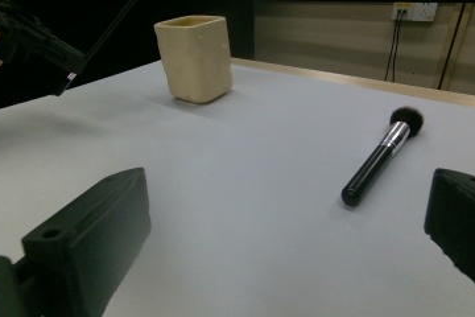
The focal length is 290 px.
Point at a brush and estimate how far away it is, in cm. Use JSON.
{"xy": [380, 155], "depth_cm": 26.4}
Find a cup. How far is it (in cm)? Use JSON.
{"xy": [194, 58], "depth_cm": 38.3}
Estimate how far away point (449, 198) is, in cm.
7.9
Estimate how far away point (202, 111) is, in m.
0.407
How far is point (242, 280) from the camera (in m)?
0.186
